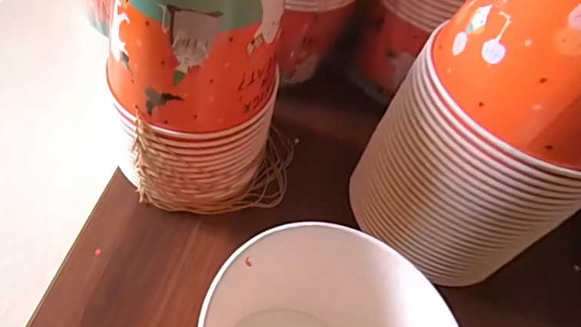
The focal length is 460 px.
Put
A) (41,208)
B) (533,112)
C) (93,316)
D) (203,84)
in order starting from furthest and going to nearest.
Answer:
(41,208), (93,316), (203,84), (533,112)

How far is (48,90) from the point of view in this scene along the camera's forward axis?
57.9 cm

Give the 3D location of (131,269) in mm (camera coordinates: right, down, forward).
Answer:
(-151, 99, 422)

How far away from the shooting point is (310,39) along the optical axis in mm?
539

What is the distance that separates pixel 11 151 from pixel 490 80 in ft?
1.521

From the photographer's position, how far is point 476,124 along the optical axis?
0.344m

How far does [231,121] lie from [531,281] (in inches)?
13.13

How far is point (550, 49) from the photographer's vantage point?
29.2 centimetres

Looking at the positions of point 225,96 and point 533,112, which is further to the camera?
point 225,96

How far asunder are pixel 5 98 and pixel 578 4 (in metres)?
0.578

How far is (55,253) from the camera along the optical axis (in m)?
0.407

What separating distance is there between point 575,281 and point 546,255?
0.032m

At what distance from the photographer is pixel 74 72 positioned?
0.624 m

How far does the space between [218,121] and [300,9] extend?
17.0 cm

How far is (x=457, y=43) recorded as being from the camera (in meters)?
0.346

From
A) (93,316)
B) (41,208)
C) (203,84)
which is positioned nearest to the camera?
(203,84)

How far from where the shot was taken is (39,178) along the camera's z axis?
17.81 inches

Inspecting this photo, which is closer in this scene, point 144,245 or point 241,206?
point 144,245

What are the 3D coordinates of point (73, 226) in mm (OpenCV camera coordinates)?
(-212, 62, 426)

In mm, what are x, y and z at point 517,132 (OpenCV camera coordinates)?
(143, -22, 327)

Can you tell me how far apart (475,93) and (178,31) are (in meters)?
0.209

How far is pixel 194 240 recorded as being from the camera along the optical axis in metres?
0.453

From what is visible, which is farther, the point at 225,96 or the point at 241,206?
the point at 241,206
